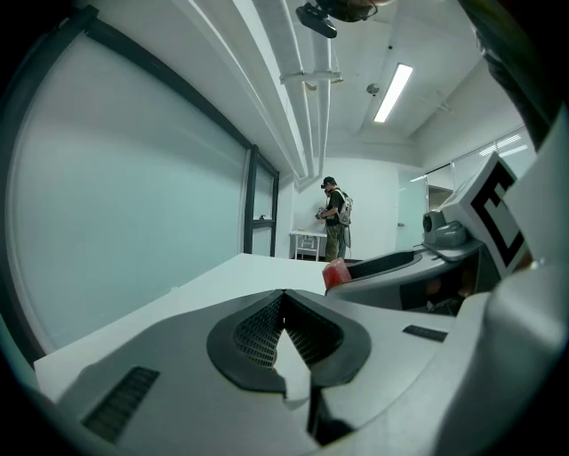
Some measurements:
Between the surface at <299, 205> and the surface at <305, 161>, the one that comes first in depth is the surface at <305, 161>.
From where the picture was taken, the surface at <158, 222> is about 0.57 m away.
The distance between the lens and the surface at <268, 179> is 2.01 m.
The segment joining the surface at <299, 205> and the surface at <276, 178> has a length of 1.16 m.
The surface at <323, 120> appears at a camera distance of 1.11 m.
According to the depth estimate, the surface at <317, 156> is 3.03 m from the camera.
